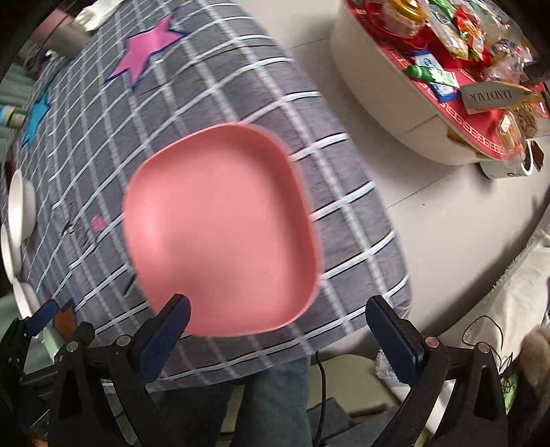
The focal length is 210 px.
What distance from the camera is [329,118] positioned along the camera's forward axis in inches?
6.72

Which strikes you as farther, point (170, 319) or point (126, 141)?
point (126, 141)

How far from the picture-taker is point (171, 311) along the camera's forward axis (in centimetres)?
8.9

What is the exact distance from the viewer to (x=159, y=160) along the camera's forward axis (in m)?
0.188

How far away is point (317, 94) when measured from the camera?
0.553 feet

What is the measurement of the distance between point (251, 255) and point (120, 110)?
0.852ft

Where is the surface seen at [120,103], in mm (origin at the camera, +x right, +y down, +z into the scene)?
(-207, -175, 186)

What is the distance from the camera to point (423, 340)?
6.4 centimetres

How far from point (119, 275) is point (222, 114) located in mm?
242

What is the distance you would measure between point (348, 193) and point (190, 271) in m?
0.176

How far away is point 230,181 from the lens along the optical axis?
19.3 centimetres

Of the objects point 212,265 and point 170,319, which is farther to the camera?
point 212,265

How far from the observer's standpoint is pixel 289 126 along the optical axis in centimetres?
17.3

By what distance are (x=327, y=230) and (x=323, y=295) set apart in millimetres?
64

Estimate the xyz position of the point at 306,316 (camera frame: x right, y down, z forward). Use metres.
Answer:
(0.031, 0.083, 0.202)

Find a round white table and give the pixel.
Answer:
[395, 103]

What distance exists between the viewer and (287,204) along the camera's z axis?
19.1cm

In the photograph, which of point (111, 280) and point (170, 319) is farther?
point (111, 280)
